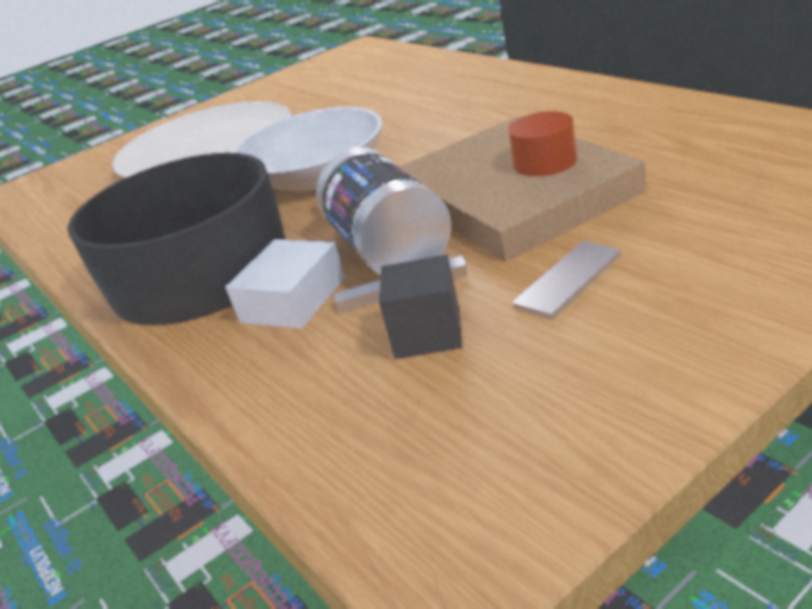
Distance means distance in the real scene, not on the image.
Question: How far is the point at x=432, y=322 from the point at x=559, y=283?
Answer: 10 centimeters

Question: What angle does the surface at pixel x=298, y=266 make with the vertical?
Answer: 89 deg

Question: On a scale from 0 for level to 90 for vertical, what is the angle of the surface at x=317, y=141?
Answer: 39 deg

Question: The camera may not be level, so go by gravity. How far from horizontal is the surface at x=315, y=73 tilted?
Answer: 0 deg

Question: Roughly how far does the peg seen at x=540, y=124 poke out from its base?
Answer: 3 centimeters

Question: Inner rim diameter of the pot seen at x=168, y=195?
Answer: 15 centimeters

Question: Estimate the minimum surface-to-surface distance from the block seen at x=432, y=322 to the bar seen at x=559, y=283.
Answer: 4 centimeters

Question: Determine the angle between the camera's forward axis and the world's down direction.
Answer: 58 deg

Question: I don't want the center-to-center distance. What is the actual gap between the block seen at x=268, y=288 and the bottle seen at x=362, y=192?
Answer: 1 centimeter

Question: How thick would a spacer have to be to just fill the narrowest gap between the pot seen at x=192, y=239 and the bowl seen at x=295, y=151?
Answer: 3 centimeters

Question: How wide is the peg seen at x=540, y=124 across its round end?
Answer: 5 centimeters

